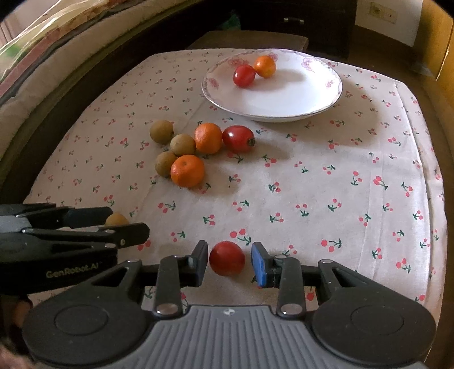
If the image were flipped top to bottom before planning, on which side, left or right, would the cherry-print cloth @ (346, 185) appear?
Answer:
right
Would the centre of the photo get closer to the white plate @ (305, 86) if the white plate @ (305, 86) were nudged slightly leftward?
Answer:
yes
